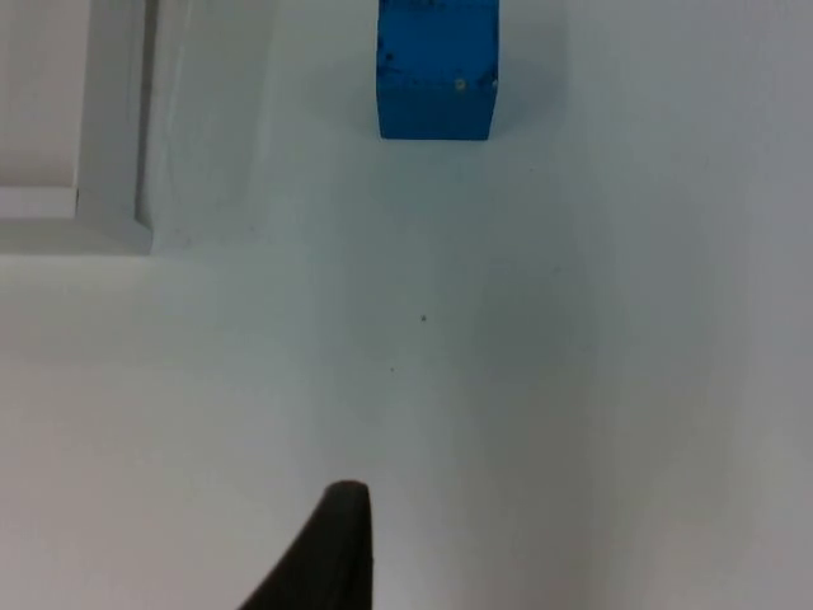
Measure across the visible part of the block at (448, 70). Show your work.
True span ≈ 5.0 cm
Opposite edges: (376, 70), (498, 70)
Span in the image = 498 − 376 = 122 px
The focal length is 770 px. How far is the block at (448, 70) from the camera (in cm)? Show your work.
Distance from the camera = focal length × true span ÷ span in the image = 770 × 5.0 ÷ 122 = 31.6 cm
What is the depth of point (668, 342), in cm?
34.7
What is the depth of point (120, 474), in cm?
33.8
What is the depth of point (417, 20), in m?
0.32
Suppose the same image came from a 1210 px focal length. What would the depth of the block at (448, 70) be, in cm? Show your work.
Distance from the camera = focal length × true span ÷ span in the image = 1210 × 5.0 ÷ 122 = 49.6 cm
